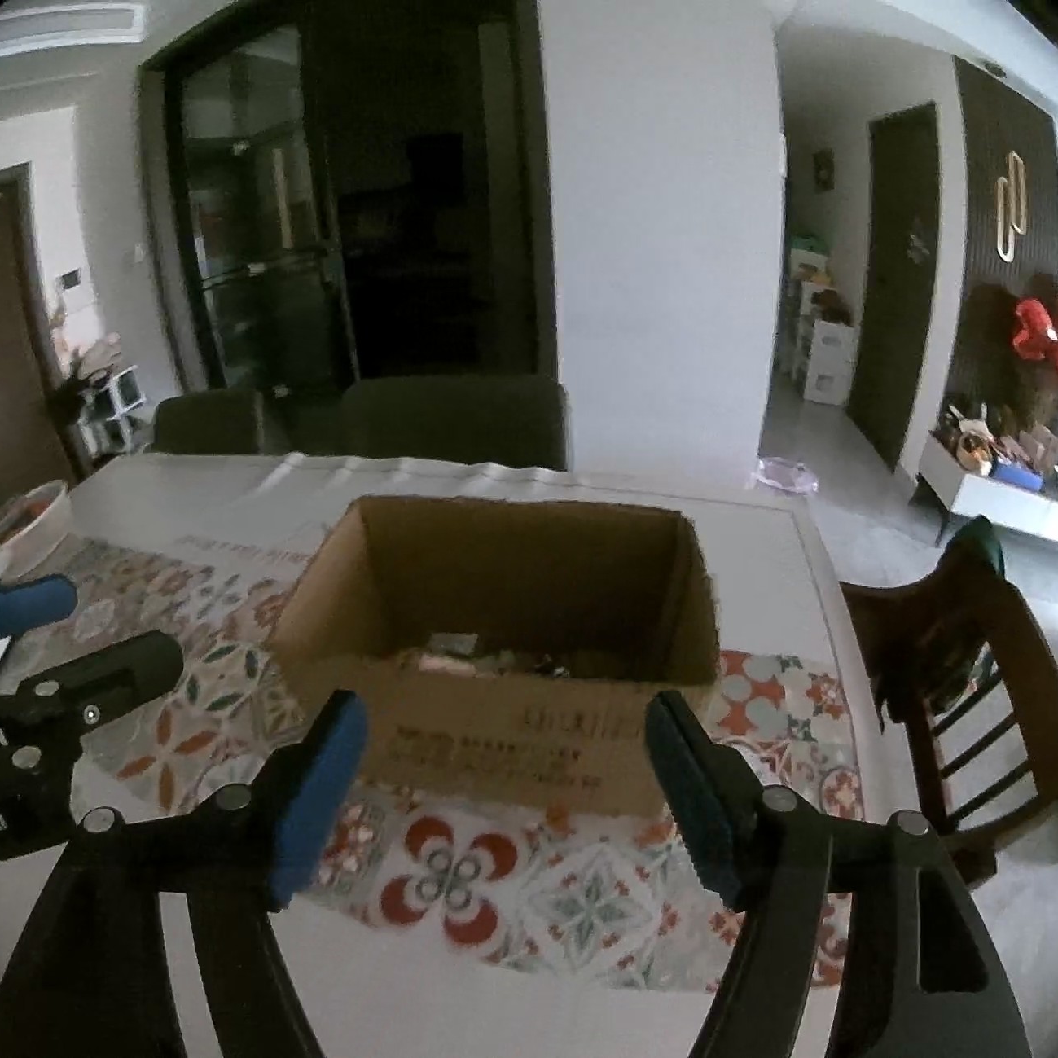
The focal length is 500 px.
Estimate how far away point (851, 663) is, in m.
0.369
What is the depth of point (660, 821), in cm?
29.1
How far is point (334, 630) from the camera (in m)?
0.311
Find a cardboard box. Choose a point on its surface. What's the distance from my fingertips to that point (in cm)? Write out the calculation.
Where the fingertips would meet: at (510, 699), depth ≈ 12.9 cm
Cardboard box: at (604, 590), depth ≈ 35.5 cm
Ahead = object depth - fingertip depth = 35.5 - 12.9 = 22.6 cm
Right of the fingertips ≈ 6.9 cm
Down from the fingertips ≈ -1.6 cm
Straight-line distance = sqrt(ahead^2 + right^2 + down^2) = sqrt(22.6^2 + 6.9^2 + (-1.6)^2) = 23.7 cm
